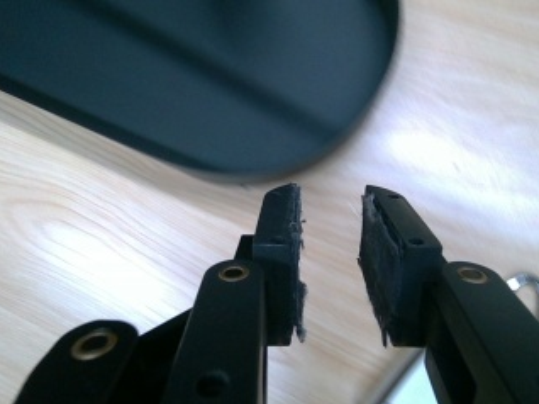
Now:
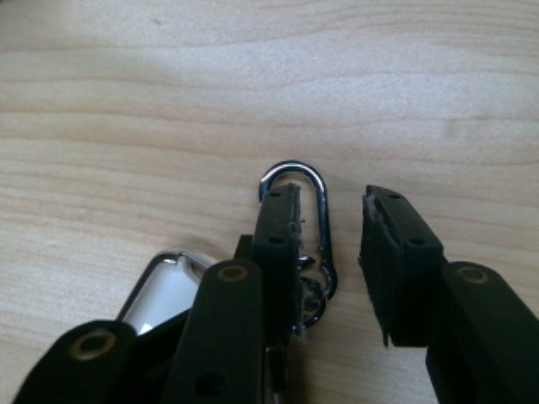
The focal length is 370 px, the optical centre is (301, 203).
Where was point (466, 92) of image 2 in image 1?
out of view
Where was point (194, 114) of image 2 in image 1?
[468, 230]
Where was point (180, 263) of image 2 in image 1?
hidden
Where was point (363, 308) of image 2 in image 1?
out of view
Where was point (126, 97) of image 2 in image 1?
[426, 209]
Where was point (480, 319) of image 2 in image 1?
on the gripper
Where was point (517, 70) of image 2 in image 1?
out of view
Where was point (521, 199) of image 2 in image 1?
out of view
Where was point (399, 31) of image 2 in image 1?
out of view
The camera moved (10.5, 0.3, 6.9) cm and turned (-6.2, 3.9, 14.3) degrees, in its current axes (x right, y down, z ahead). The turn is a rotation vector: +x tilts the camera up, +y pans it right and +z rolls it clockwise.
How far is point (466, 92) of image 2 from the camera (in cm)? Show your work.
Match in image 1: out of view, so can't triangulate
Depth ≈ 12.1 cm
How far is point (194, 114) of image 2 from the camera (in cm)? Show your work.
Match in image 1: (468, 230)
Lens distortion: small
Without the rotation = (468, 230) rotated by (6.2, -3.9, -14.3) degrees = (436, 152)
Shift in x = 436 - 194 = 242 px
Pixels from centre = 436 - 301 = 135 px
Depth = (focal length * move right - pixels from centre * move ahead) / shift = (370 * 10.5 - 135 * 6.9) / 242 = (3885 - 931.5) / 242 = 2953.5 / 242 = 12.2 cm
